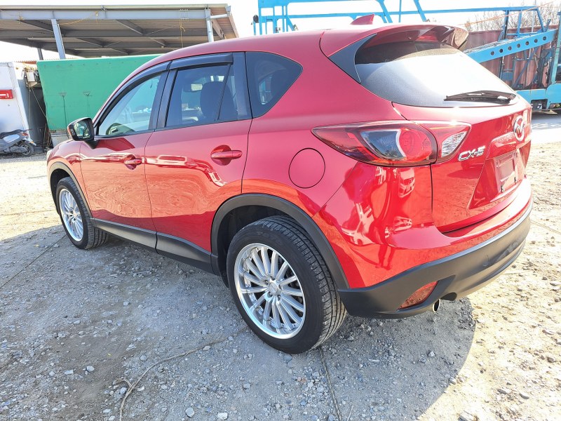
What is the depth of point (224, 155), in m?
1.960
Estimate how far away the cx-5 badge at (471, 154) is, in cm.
162.7
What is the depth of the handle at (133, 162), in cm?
267.0
